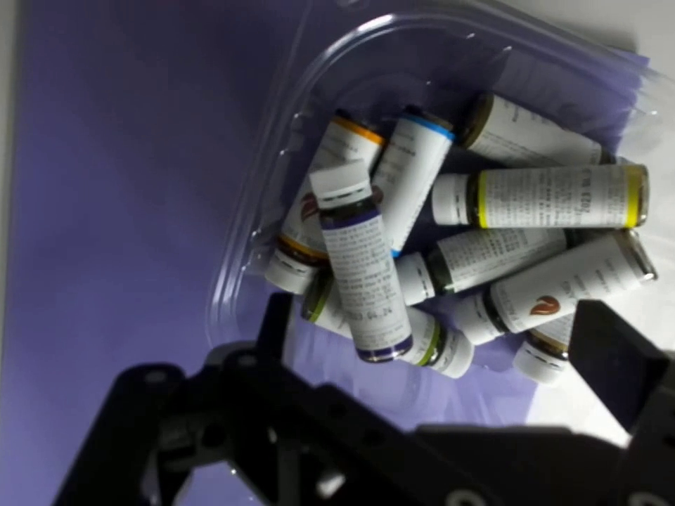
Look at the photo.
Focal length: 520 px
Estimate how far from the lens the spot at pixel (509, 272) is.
Roughly 220 mm.
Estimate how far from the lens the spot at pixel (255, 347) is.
Roughly 123 mm.
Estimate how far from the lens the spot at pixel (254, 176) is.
Roughly 228 mm.
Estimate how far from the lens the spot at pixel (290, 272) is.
Roughly 217 mm.
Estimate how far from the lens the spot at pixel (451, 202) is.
Roughly 211 mm.
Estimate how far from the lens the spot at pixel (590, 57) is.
Roughly 217 mm.
